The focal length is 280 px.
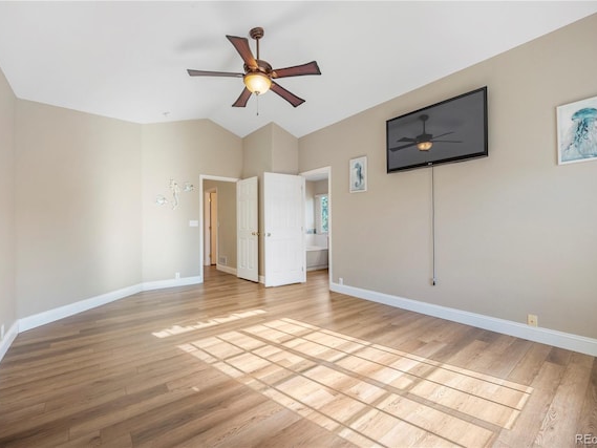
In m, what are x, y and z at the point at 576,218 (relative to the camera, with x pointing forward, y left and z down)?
(2.47, -2.53, -0.05)

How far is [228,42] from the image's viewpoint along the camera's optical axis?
3.31 meters

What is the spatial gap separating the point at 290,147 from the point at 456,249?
12.1ft

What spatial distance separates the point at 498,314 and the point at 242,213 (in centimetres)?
471

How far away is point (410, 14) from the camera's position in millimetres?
2730

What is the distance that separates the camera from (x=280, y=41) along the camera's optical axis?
3347 mm

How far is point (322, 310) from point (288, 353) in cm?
137

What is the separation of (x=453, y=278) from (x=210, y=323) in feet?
9.87

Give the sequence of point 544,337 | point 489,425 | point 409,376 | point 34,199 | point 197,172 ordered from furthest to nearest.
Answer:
point 197,172, point 34,199, point 544,337, point 409,376, point 489,425

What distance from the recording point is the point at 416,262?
373 centimetres

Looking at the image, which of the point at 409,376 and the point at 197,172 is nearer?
the point at 409,376

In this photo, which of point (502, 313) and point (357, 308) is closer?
point (502, 313)

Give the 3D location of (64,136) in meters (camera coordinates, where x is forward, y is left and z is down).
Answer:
(3.86, 3.12, -1.16)

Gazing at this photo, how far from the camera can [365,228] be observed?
4.43 m

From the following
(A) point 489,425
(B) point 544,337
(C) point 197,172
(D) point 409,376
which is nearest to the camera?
(A) point 489,425

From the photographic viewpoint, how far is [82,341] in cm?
298

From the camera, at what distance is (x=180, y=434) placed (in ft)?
5.34

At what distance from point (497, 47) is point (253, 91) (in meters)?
2.63

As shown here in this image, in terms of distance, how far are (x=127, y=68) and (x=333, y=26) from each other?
244 cm

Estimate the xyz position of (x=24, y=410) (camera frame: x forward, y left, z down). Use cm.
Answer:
(188, 178, 121)

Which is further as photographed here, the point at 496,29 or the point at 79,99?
the point at 79,99

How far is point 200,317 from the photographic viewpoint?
145 inches

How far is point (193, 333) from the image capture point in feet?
10.4
